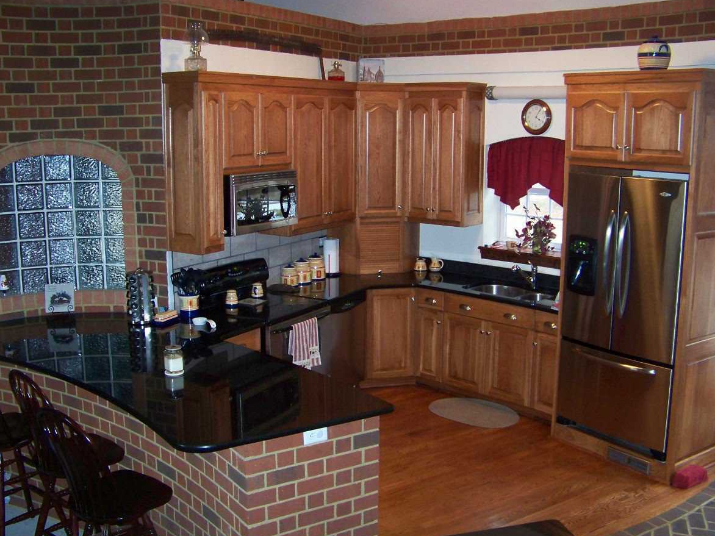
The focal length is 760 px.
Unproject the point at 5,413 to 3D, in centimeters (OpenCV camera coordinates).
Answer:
(-198, 82, 425)

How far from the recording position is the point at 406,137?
6210mm

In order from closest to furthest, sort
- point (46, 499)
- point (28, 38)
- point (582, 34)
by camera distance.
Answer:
point (46, 499) < point (28, 38) < point (582, 34)

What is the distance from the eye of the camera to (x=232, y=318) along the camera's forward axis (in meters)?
5.08

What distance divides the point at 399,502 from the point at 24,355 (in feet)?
7.56

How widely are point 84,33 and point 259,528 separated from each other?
3.36 m

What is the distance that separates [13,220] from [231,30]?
196 cm

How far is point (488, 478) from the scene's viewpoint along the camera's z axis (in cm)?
476

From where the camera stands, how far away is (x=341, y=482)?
338 centimetres

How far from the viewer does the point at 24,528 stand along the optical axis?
4199 millimetres

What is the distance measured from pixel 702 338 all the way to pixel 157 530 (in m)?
3.39

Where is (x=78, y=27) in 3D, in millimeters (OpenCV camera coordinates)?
(-1782, -1538, 4828)

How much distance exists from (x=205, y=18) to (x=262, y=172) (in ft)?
3.59

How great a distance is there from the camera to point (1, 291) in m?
4.91

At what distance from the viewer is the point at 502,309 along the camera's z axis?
221 inches

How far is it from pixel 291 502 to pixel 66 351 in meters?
1.82

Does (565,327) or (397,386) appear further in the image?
(397,386)

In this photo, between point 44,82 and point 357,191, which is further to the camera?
point 357,191

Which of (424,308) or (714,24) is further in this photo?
(424,308)

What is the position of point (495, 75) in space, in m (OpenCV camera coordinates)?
(1.10, -1.54, 6.09)

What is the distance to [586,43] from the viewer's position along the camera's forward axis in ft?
18.3

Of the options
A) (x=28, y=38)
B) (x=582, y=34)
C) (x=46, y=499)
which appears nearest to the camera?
(x=46, y=499)

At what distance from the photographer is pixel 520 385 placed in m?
5.64
